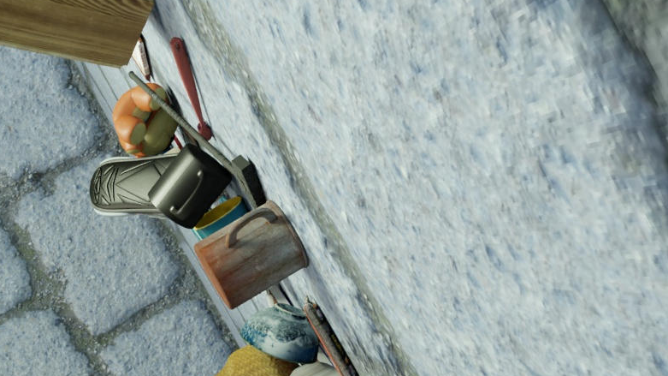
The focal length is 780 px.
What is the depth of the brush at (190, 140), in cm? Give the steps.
Opposite edges: (183, 128), (220, 202)
Actual size parallel to the image plane ≈ 13.2 cm
Size in pixels = √((220 − 183)² + (202 − 128)²) = 83 px
Depth = focal length × actual size ÷ size in pixels = 780 × 13.2 ÷ 83 = 124.0 cm
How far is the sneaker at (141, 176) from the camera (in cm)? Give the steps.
Opposite edges: (92, 175), (226, 186)
Actual size parallel to the image plane ≈ 21.0 cm
Size in pixels = √((226 − 92)² + (186 − 175)²) = 134 px
Depth = focal length × actual size ÷ size in pixels = 780 × 21.0 ÷ 134 = 122.2 cm
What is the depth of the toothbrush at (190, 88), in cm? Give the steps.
Opposite edges: (174, 36), (209, 139)
Actual size parallel to the image plane ≈ 13.2 cm
Size in pixels = √((209 − 174)² + (139 − 36)²) = 109 px
Depth = focal length × actual size ÷ size in pixels = 780 × 13.2 ÷ 109 = 94.5 cm
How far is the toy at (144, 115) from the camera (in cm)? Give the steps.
Opposite edges: (149, 83), (149, 156)
Actual size parallel to the image plane ≈ 11.3 cm
Size in pixels = 156 − 83 = 73 px
Depth = focal length × actual size ÷ size in pixels = 780 × 11.3 ÷ 73 = 120.7 cm
